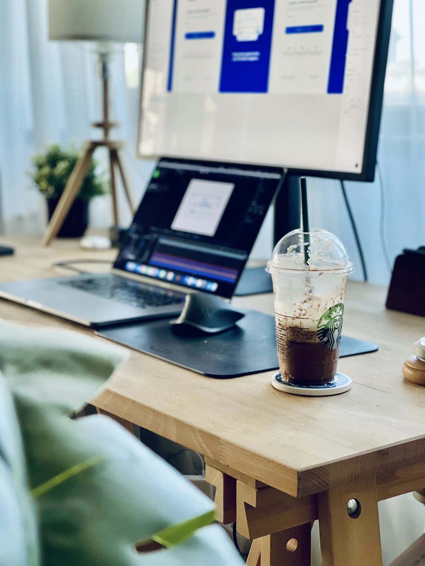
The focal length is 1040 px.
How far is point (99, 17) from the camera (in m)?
1.99
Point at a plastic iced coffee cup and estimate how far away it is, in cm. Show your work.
Location: (309, 304)
Endpoints: (307, 384), (312, 230)
Size in pixels = √((312 − 307)² + (384 − 230)²) = 154 px
Physical size ≈ 17.6 cm
Distance from the camera = focal length × physical size ÷ size in pixels = 1040 × 17.6 ÷ 154 = 118.9 cm
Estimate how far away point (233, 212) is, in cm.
161.9
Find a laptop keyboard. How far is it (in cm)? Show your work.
Location: (127, 291)
Endpoints: (61, 281), (183, 300)
Size in pixels = √((183 − 61)² + (300 − 281)²) = 123 px
Physical size ≈ 18.9 cm
Distance from the camera = focal length × physical size ÷ size in pixels = 1040 × 18.9 ÷ 123 = 159.8 cm
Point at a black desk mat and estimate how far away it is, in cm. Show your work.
Location: (216, 348)
Endpoints: (96, 333), (377, 348)
Size in pixels = √((377 − 96)² + (348 − 333)²) = 281 px
Physical size ≈ 36.1 cm
Distance from the camera = focal length × physical size ÷ size in pixels = 1040 × 36.1 ÷ 281 = 133.6 cm
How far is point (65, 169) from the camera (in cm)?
219.5
